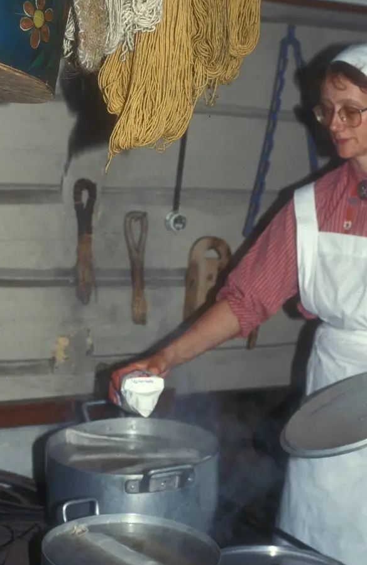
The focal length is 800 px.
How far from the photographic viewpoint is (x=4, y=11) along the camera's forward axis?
1059mm

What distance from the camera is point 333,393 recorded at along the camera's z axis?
69.3 inches

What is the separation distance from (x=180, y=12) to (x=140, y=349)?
1.36 meters

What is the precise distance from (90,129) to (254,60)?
59 cm

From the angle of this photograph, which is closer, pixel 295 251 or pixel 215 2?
pixel 215 2

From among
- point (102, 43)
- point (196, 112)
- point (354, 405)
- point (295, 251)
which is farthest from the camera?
point (196, 112)

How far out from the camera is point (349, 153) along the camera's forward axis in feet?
6.17

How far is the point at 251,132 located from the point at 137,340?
2.52 feet

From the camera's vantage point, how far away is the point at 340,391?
69.1 inches

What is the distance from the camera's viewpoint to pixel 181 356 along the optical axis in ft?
6.66

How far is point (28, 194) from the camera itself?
7.54 ft

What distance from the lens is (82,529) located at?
148cm

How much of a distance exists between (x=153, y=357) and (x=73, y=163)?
70 cm

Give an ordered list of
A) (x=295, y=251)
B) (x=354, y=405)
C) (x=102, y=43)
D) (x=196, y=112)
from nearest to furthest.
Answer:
1. (x=102, y=43)
2. (x=354, y=405)
3. (x=295, y=251)
4. (x=196, y=112)

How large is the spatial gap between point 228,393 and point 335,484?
0.84 meters

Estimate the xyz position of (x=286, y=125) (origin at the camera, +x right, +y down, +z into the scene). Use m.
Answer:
(0.34, -0.52, 2.64)

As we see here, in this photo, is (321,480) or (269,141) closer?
(321,480)

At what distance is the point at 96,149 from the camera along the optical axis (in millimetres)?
2354

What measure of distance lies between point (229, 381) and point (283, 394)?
217 mm

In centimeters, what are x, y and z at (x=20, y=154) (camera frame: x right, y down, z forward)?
(-46, -36, 226)

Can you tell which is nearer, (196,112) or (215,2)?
(215,2)

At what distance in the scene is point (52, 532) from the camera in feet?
4.68

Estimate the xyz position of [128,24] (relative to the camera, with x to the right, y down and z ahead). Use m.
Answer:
(-0.09, -0.42, 1.32)
